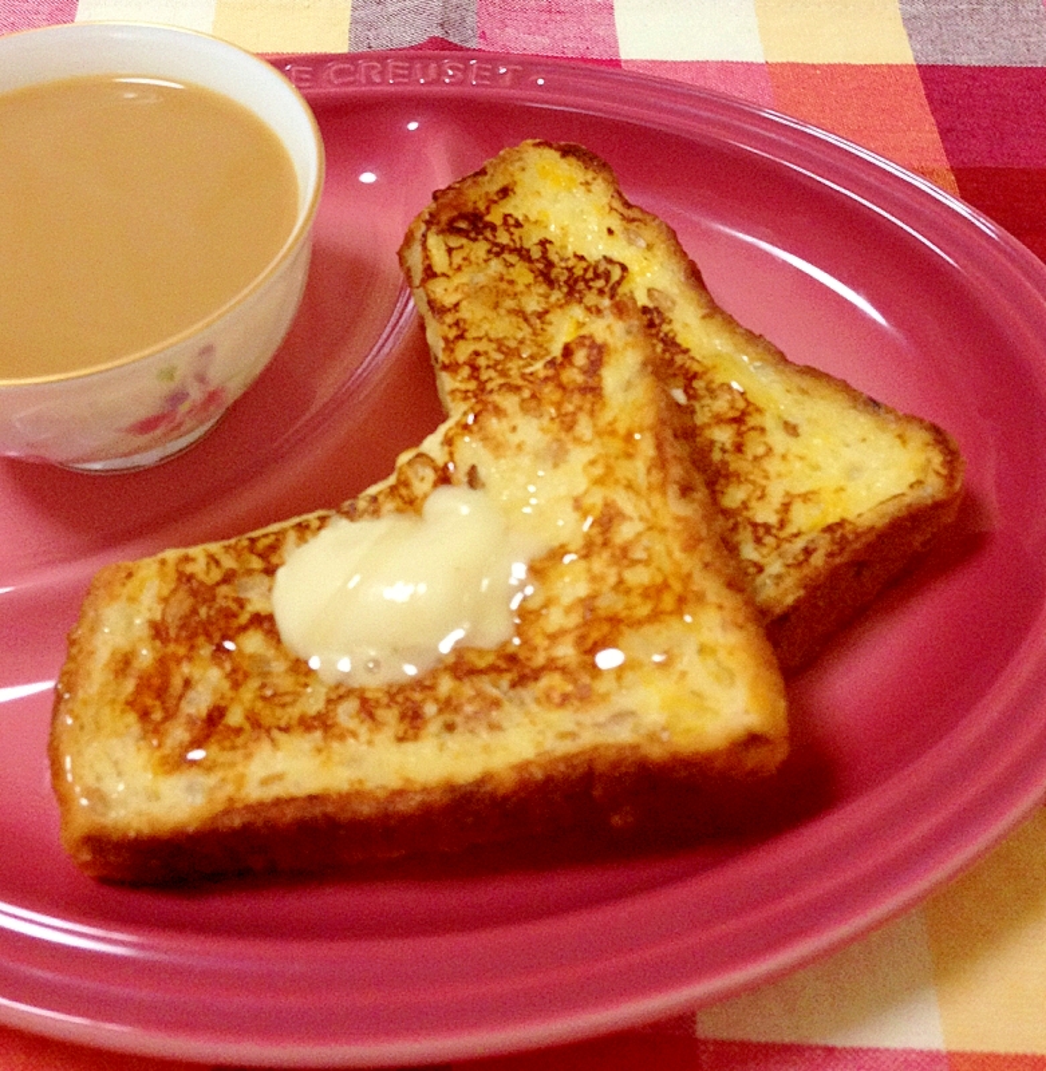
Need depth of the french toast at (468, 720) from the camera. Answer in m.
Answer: 0.240 m
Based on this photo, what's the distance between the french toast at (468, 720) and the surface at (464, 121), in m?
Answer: 0.147 m
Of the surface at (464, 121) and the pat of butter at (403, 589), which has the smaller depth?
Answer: the pat of butter at (403, 589)
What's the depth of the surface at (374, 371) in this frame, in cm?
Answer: 29.5 cm
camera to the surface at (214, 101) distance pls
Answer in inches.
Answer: 11.2 in
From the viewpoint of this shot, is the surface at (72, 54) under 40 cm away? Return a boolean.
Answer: true
